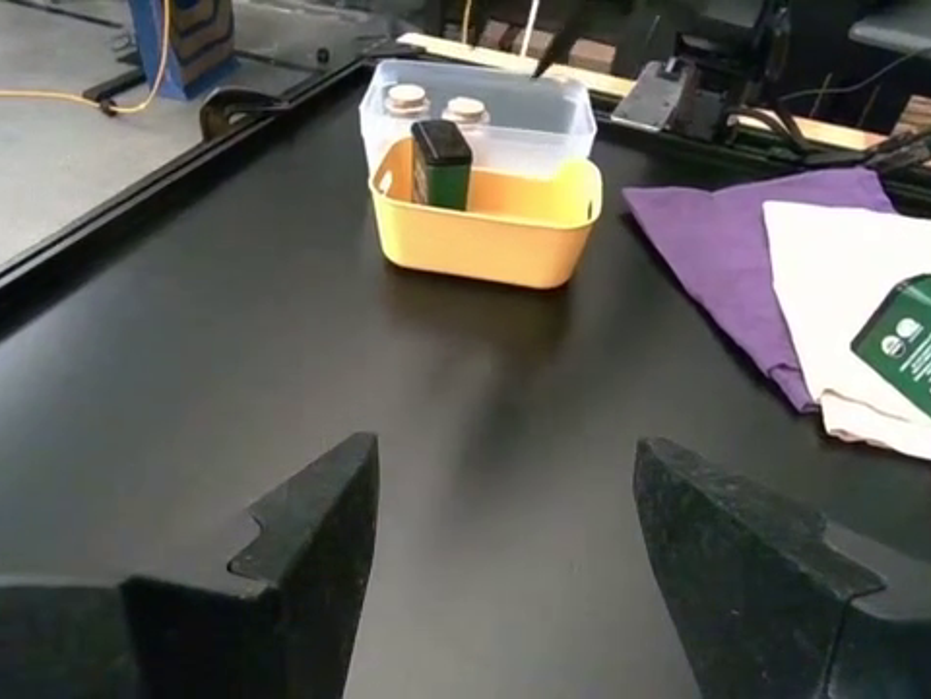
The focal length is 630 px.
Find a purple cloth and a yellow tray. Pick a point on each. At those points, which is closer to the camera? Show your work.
Purple cloth: pixel (703, 226), depth ≈ 50.5 cm
Yellow tray: pixel (513, 241), depth ≈ 39.0 cm
Compare the depths: 39.0 < 50.5
Closer to the camera: yellow tray
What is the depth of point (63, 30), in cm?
324.8
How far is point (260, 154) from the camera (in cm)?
55.9
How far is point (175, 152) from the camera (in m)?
2.391
